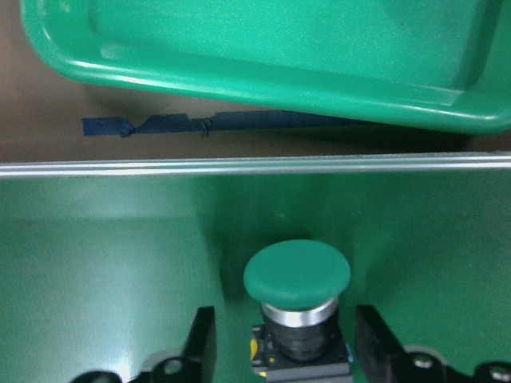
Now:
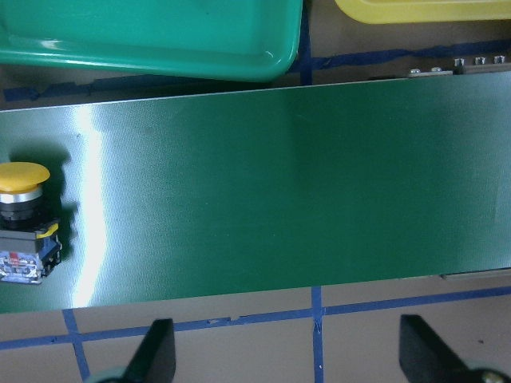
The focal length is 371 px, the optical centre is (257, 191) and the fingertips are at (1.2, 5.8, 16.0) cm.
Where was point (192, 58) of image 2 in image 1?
[379, 92]
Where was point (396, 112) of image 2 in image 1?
out of view
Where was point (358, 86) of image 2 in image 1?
out of view
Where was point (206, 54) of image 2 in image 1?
[394, 86]
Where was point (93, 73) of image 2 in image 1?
[215, 104]
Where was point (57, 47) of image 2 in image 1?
[171, 64]
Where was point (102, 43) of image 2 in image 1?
[236, 60]
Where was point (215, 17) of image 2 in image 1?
[413, 32]
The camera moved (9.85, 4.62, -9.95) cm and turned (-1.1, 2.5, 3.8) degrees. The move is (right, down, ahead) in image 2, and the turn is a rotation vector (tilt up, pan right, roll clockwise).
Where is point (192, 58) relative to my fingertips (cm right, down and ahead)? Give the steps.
Same point in image 1: (379, 92)
Lens distortion: small
Corrected for the turn = (379, 92) rotated by (1.1, -2.5, -3.8) degrees = (355, 78)
Parallax in x = 355 − 192 = 163 px
Pixels from centre = 355 − 257 = 98 px
Depth = (focal length × move right − pixels from centre × move ahead) / parallax = (371 × 9.85 − 98 × (-9.95)) / 163 = (3654.35 − (-975.1)) / 163 = 4629.45 / 163 = 28.4 cm
Right of the camera = (x − centre x) × depth / focal length = (192 − 257) × 28.4 / 371 = -5.0 cm
Down from the camera = (y − centre y) × depth / focal length = (58 − 191) × 28.4 / 371 = -10.2 cm
Offset = (right, down, depth) − fingertips = (-5.0, -10.2, 28.4) − (1.2, 5.8, 16.0) = (-6.2, -16.0, 12.4) cm
Between the fingers? no
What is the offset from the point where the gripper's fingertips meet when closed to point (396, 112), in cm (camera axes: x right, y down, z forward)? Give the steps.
Same point in image 1: out of view, so can't triangulate
Estimated depth ≈ 25.2 cm
Right of the camera = (x − centre x) × depth / focal length = (396 − 257) × 25.2 / 371 = 9.4 cm
Down from the camera = (y − centre y) × depth / focal length = (112 − 191) × 25.2 / 371 = -5.4 cm
Offset = (right, down, depth) − fingertips = (9.4, -5.4, 25.2) − (1.2, 5.8, 16.0) = (8.2, -11.2, 9.2) cm
Between the fingers? no
